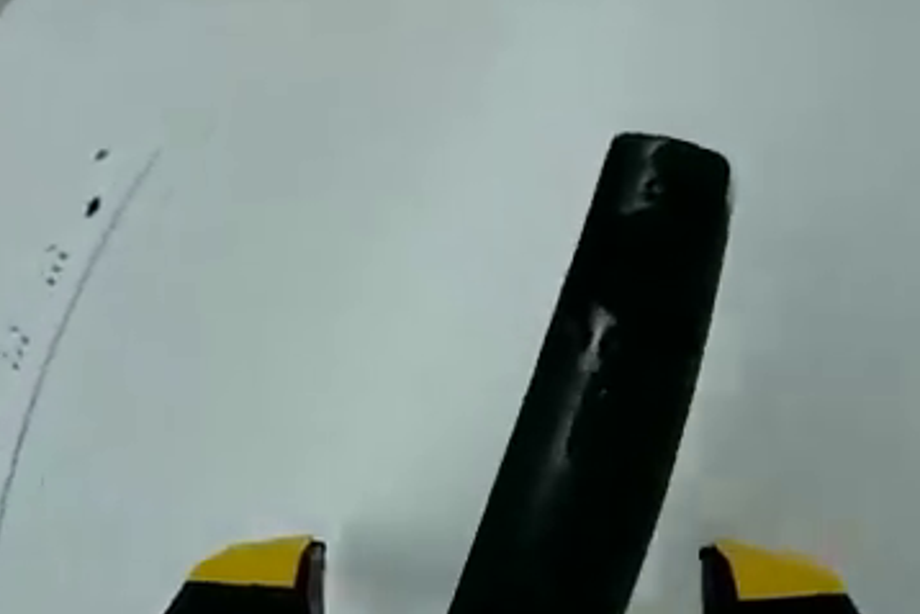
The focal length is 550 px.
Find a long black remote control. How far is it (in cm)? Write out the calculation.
Location: (600, 399)
Opposite edges: (527, 388), (680, 441)
Apparent span = √((680 − 527)² + (441 − 388)²) = 162 px
Physical span ≈ 4.2 cm
Distance = focal length × physical span / apparent span = 550 × 4.2 / 162 = 14.3 cm
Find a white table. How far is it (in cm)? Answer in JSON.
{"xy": [314, 129], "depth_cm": 19.6}
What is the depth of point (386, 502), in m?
0.138
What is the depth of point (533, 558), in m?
0.118
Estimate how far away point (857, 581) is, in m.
0.114
